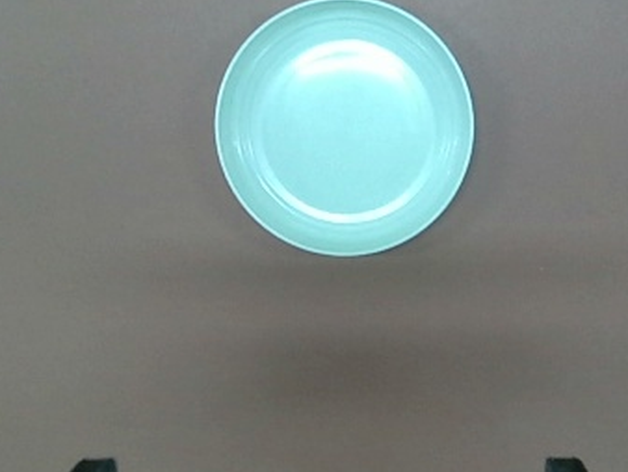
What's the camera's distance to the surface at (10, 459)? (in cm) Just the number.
66.2
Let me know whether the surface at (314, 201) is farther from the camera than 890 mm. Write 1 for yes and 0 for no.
0
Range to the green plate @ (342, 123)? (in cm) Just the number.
56.7
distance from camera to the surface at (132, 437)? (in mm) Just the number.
644
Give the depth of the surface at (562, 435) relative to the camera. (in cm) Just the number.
59.8
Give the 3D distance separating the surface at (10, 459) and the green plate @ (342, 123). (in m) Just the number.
0.415
